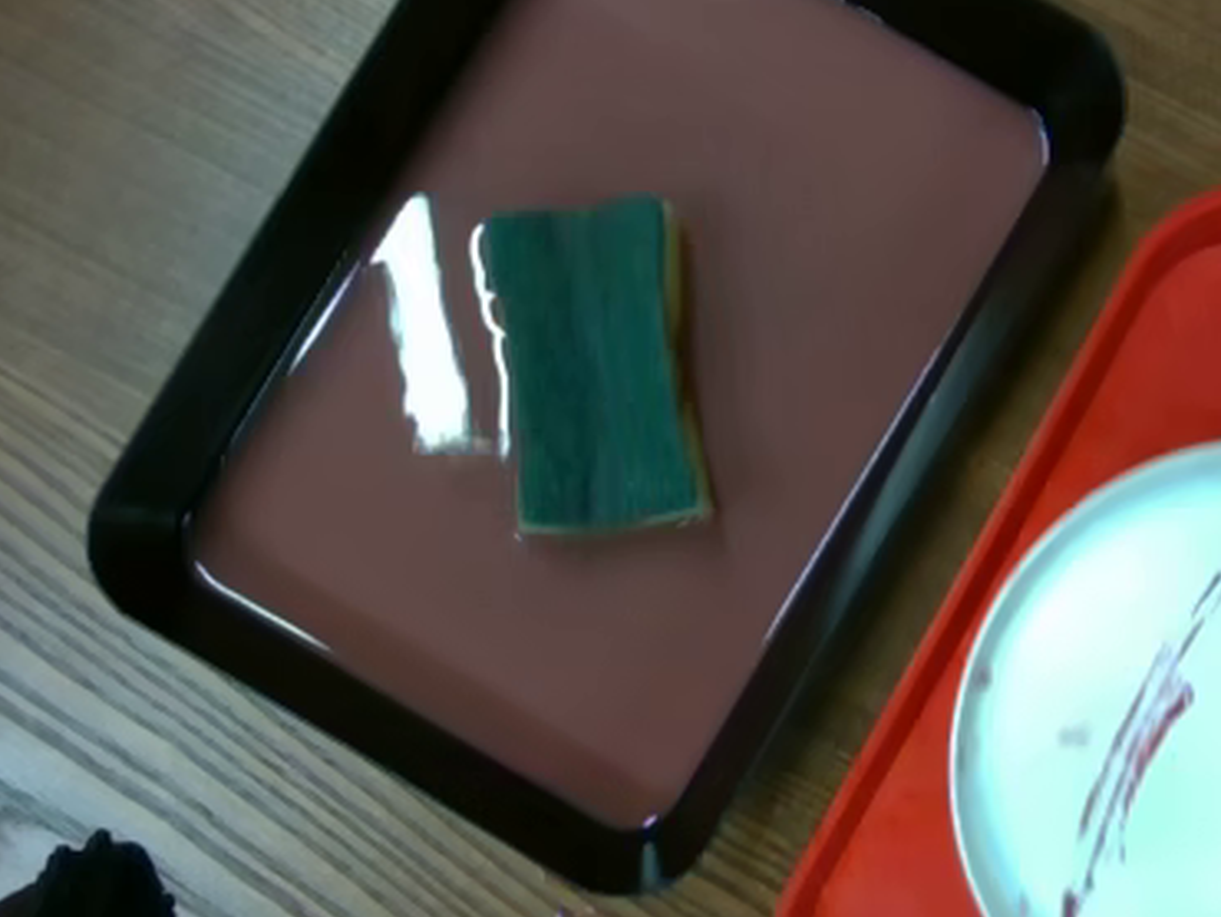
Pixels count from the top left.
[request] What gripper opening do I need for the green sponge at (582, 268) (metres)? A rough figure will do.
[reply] ~0.05 m
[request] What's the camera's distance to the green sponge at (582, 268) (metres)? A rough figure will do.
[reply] ~0.29 m
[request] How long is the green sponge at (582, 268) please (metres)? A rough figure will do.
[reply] ~0.09 m
